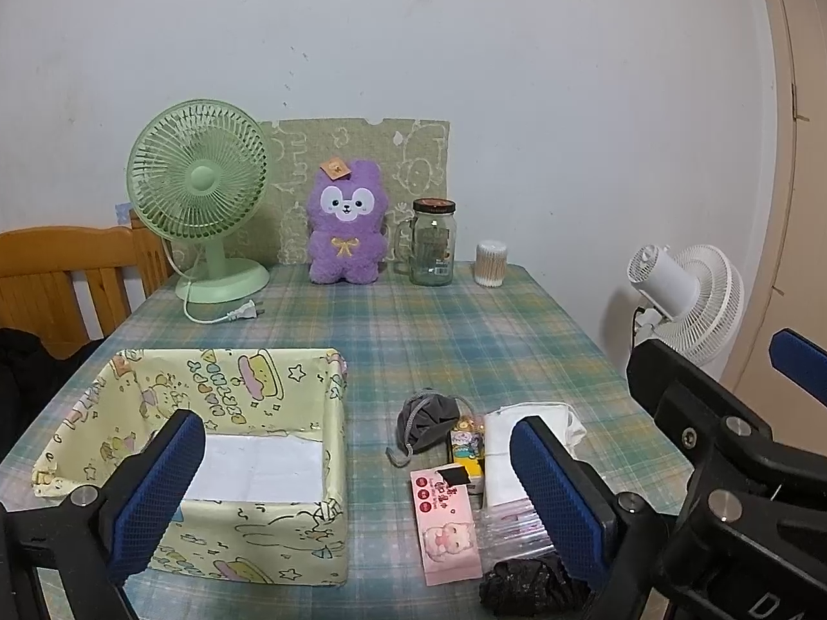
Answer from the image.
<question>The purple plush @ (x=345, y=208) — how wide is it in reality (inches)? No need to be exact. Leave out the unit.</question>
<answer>5</answer>
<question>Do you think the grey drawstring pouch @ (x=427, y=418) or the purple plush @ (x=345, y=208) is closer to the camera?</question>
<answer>grey drawstring pouch</answer>
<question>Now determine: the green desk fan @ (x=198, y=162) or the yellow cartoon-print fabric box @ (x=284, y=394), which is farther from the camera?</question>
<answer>green desk fan</answer>
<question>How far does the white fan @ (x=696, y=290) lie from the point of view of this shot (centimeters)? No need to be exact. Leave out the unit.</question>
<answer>59</answer>
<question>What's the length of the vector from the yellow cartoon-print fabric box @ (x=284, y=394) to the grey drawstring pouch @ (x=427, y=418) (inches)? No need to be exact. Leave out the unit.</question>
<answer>5</answer>
